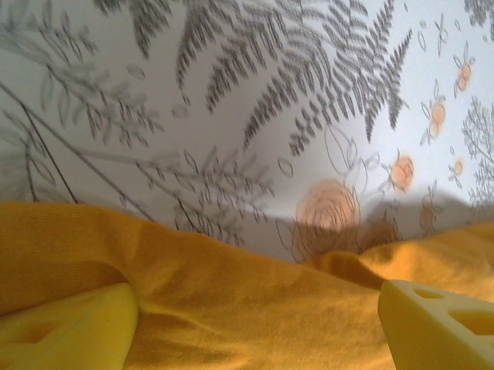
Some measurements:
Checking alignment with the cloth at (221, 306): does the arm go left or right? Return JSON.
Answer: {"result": "left"}
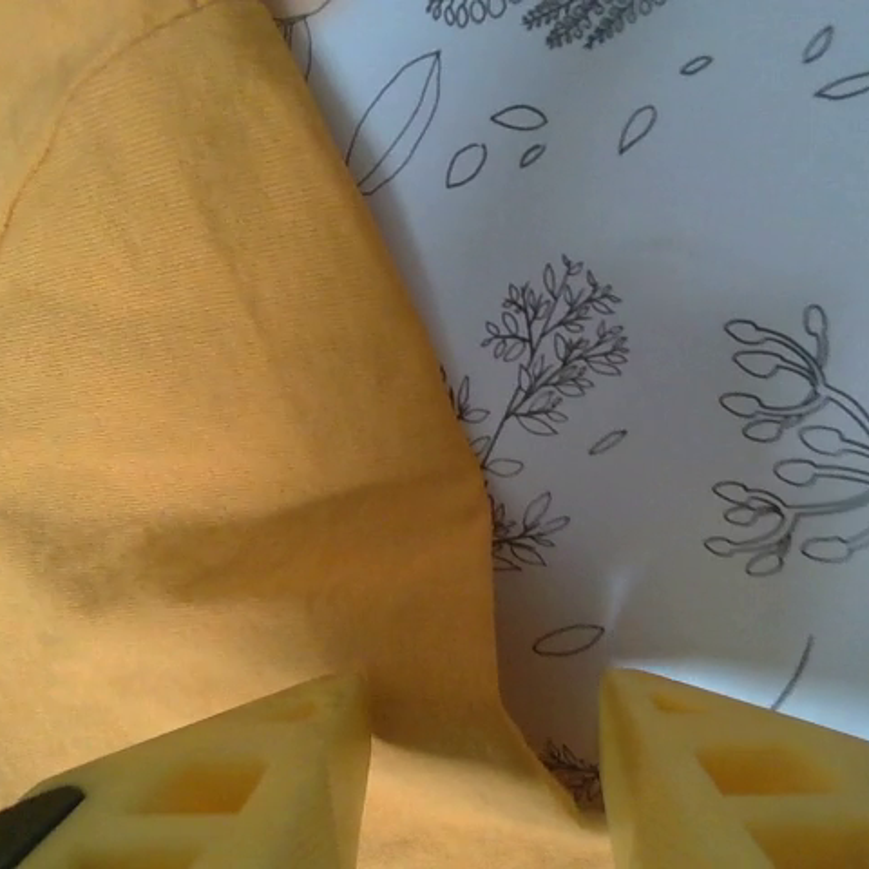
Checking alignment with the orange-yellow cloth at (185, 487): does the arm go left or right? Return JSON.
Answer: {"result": "left"}
